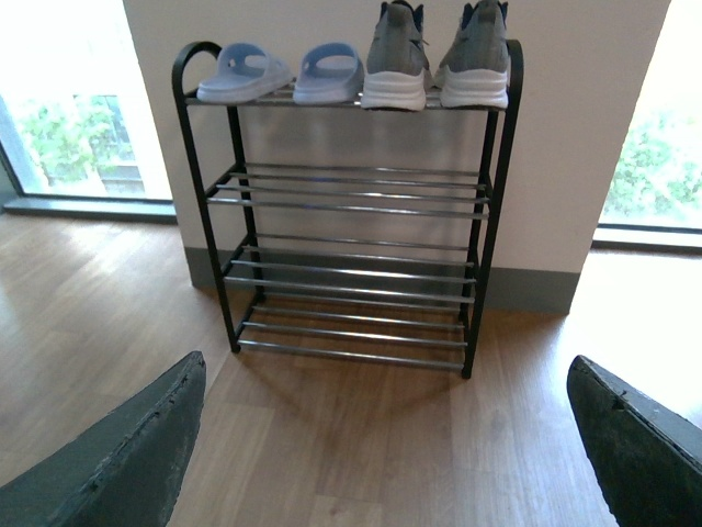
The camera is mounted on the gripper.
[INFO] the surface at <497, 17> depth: 556 mm
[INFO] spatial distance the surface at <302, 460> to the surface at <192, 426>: 751 mm
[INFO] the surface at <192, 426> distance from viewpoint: 91 mm
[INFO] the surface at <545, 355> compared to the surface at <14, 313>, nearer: the surface at <545, 355>
